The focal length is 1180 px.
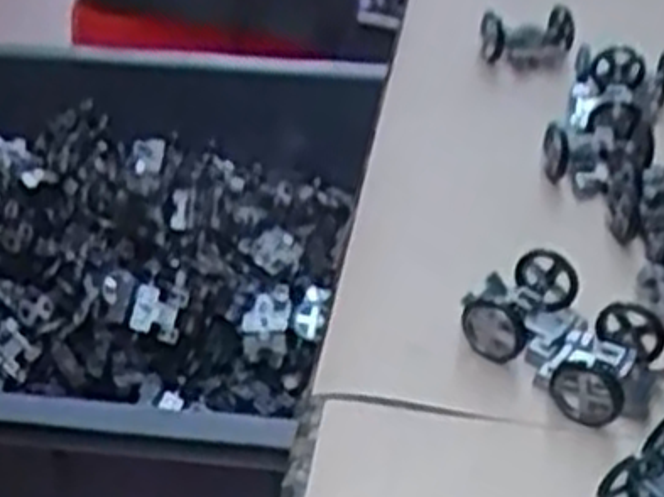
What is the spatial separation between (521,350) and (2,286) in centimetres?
43.1

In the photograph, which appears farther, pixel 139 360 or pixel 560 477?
pixel 139 360

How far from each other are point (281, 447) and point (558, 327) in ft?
0.580

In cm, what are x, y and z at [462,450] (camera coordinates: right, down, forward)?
(4.8, 7.4, 43.2)

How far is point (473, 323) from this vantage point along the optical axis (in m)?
0.469

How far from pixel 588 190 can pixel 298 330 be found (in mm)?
244

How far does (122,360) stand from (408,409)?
1.047ft

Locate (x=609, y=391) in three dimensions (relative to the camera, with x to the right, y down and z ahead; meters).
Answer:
(0.100, 0.052, 0.430)

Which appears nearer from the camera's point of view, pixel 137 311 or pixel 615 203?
pixel 615 203

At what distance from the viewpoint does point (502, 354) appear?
0.466m

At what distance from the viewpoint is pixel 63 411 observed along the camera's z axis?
2.005 ft

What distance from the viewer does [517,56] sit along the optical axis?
68.1 centimetres

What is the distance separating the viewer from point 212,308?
0.765 meters

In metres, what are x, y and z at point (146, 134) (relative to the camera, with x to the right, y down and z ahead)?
(-0.143, -0.087, 0.901)

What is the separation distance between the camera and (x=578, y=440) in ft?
1.410

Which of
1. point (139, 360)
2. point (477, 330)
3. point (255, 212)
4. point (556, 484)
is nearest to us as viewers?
point (556, 484)

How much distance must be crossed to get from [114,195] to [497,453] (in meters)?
0.478

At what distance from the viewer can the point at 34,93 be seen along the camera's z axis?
0.921 metres

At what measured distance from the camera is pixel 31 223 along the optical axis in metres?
0.807

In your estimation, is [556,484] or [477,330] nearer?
[556,484]

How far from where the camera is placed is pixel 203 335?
75.8cm

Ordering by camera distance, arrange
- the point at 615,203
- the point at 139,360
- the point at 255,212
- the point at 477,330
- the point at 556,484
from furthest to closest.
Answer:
the point at 255,212
the point at 139,360
the point at 615,203
the point at 477,330
the point at 556,484

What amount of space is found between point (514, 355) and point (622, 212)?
0.361 ft
